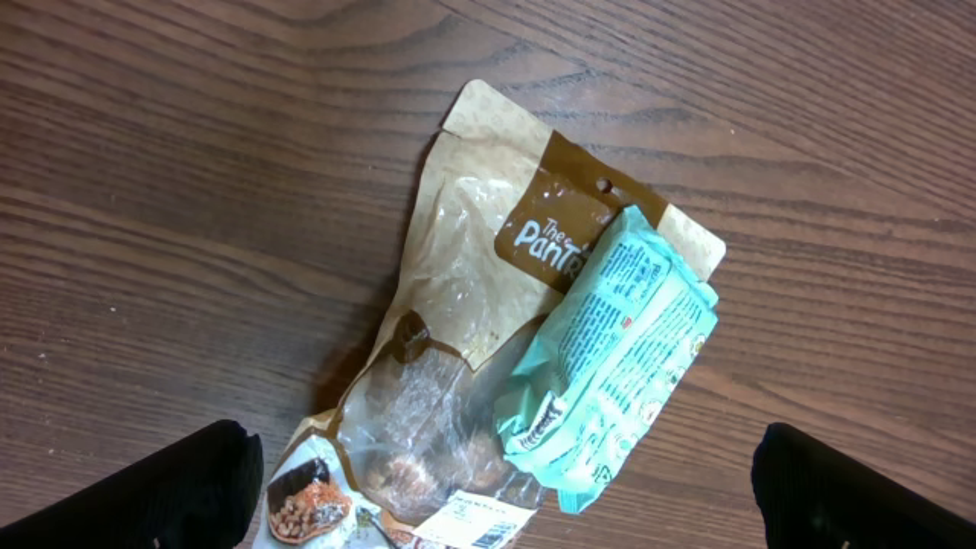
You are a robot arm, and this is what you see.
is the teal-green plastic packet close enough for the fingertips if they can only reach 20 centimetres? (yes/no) yes
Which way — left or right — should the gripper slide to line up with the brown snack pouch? right
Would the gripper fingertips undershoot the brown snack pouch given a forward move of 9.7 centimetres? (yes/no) yes
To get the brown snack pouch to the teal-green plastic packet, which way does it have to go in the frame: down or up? down
